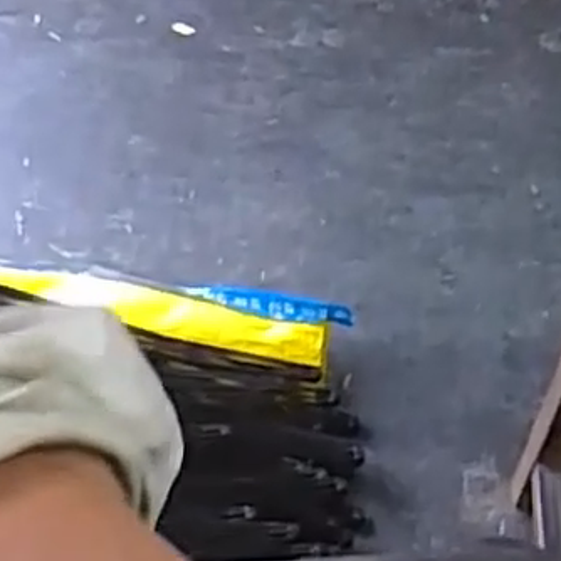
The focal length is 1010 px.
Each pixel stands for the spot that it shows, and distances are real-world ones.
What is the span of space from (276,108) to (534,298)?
17.60 inches

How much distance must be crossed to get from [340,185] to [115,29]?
0.43 metres

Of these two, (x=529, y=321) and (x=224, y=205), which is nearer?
(x=529, y=321)

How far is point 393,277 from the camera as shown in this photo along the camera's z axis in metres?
1.26

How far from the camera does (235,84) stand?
4.668ft

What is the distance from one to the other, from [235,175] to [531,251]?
403mm

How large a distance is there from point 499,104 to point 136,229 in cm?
53.0

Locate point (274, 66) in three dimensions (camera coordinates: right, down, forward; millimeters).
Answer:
(-7, -309, 1453)

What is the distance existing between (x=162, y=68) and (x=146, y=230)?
26.1cm

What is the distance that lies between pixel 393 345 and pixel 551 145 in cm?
38.8

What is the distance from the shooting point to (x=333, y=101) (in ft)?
4.61

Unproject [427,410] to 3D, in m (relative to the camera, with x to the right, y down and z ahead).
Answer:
(0.167, 0.147, 1.135)

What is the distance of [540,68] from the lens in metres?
1.41

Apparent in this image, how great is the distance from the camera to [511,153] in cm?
137.6

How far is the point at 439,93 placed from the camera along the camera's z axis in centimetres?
141.6

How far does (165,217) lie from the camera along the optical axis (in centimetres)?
134.4

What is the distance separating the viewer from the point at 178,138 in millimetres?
1379

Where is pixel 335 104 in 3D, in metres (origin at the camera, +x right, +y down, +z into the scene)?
(0.077, -0.246, 1.401)

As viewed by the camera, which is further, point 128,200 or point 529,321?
point 128,200

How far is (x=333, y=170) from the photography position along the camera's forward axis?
53.28 inches
